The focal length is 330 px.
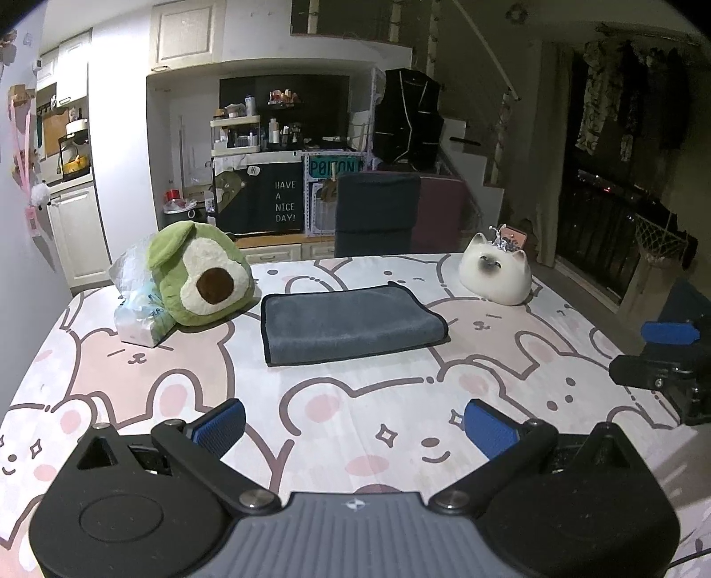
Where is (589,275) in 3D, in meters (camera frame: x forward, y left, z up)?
(2.466, -2.147, 0.448)

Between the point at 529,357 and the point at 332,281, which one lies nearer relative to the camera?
the point at 529,357

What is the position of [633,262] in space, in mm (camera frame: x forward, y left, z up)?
(1962, -2286, 513)

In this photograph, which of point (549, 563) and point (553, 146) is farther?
point (553, 146)

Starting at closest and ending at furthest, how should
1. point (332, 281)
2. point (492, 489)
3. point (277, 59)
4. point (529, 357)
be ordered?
point (492, 489) → point (529, 357) → point (332, 281) → point (277, 59)

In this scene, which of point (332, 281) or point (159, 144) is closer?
point (332, 281)

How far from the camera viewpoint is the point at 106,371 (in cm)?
43.2

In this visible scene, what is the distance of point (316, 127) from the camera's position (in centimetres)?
216.7

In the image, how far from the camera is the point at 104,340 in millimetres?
495

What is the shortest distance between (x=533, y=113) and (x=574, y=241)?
4.224ft

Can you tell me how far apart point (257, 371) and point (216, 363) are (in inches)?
2.78

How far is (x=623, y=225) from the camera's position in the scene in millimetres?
2002

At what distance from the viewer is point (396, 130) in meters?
1.88

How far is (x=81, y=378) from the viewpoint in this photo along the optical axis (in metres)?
0.41

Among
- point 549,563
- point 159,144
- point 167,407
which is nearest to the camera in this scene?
point 549,563

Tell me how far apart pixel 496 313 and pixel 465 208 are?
2.05 m

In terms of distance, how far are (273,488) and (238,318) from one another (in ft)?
1.11

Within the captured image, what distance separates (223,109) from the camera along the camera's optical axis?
68.66 inches

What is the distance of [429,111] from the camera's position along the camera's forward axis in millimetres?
1830

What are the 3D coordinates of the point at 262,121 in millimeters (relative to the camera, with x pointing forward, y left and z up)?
(1848, 607, 1347)

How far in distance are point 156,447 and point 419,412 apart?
0.38m

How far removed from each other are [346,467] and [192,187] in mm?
2519

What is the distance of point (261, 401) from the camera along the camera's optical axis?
42.7cm
